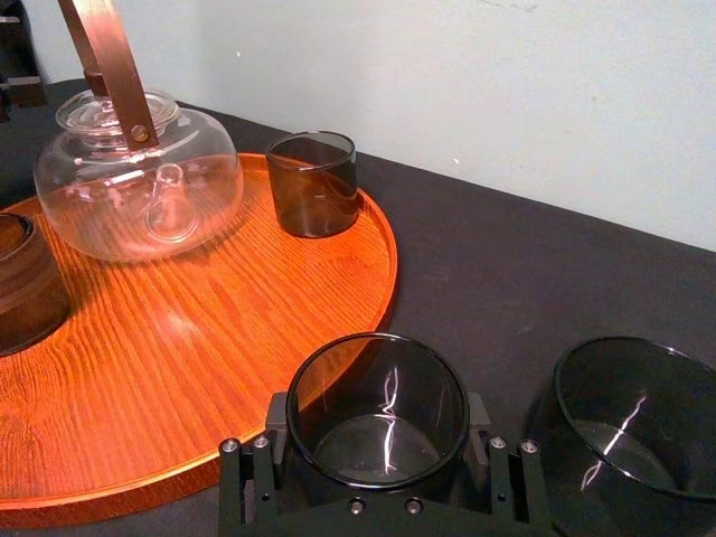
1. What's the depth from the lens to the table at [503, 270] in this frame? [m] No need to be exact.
0.30 metres.
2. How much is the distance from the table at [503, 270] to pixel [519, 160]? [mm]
128 millimetres.
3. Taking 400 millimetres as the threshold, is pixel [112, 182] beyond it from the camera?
No.
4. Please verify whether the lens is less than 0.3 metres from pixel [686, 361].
Yes.
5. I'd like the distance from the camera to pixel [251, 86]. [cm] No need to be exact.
54 centimetres.
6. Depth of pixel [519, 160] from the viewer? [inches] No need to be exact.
15 inches.
